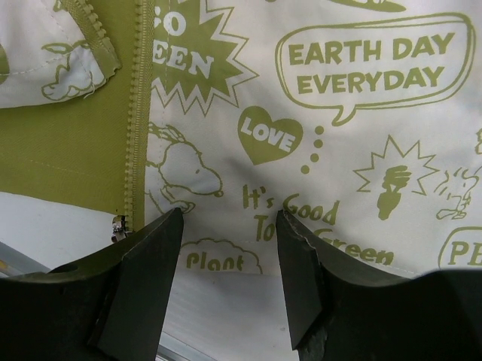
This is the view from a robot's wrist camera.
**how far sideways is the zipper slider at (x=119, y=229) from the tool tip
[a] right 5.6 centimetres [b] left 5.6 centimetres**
b

